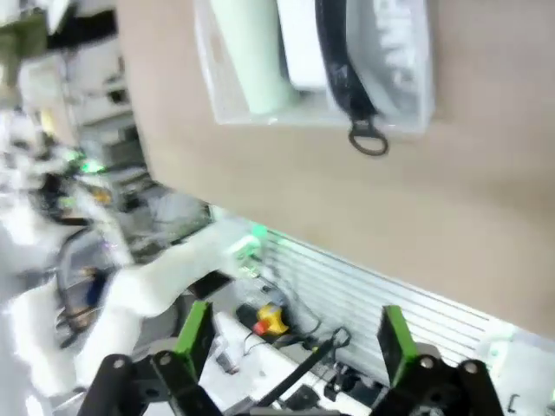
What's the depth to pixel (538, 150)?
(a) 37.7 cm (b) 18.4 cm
(b) 18.4 cm
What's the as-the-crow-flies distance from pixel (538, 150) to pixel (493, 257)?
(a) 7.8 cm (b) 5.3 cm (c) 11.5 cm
(c) 11.5 cm
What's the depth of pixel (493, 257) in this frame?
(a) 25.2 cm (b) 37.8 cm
(a) 25.2 cm
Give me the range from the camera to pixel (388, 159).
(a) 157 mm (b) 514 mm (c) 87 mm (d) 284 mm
(d) 284 mm
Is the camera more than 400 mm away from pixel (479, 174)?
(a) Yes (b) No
(b) No
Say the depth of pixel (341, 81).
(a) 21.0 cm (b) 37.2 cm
(a) 21.0 cm
